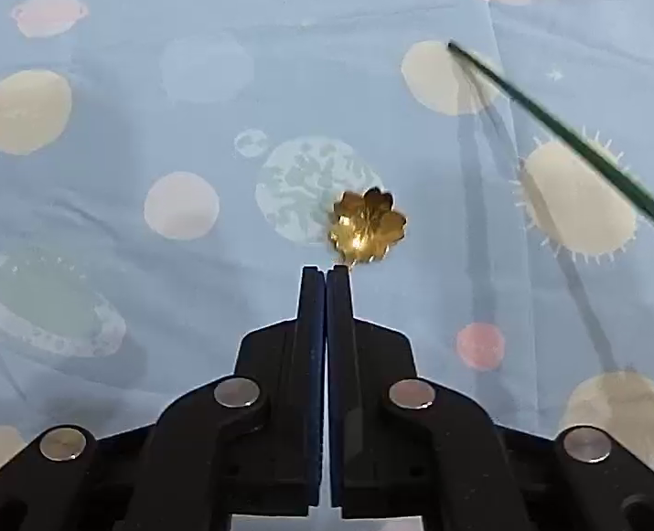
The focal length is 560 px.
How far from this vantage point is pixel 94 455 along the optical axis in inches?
2.85

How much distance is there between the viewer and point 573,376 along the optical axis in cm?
20.9

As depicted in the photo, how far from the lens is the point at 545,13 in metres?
0.284

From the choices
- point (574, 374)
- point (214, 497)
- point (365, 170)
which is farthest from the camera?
point (365, 170)

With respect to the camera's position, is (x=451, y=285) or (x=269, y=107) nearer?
(x=451, y=285)

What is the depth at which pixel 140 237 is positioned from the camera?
0.690 feet

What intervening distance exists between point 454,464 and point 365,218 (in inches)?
6.07

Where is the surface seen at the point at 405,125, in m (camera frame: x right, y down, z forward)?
(0.035, -0.062, 0.243)

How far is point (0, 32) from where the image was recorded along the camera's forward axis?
9.34 inches

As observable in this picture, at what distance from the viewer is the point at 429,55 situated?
26.1 cm

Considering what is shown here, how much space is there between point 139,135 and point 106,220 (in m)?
0.042

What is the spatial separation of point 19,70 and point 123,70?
0.177ft

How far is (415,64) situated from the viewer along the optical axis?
25.8 cm

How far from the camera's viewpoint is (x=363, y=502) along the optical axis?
7.7 cm

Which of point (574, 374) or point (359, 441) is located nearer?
point (359, 441)

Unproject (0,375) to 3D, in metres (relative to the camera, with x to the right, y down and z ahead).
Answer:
(-0.119, 0.047, 0.182)

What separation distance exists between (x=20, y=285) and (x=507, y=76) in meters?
0.243

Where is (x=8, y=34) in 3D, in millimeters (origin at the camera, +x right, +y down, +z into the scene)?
(-165, -110, 237)

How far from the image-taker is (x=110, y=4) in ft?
0.826

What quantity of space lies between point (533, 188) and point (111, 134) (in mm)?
187

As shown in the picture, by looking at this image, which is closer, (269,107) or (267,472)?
(267,472)

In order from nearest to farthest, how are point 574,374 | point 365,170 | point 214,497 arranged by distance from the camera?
point 214,497
point 574,374
point 365,170

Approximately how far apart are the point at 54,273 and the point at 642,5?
0.373 meters
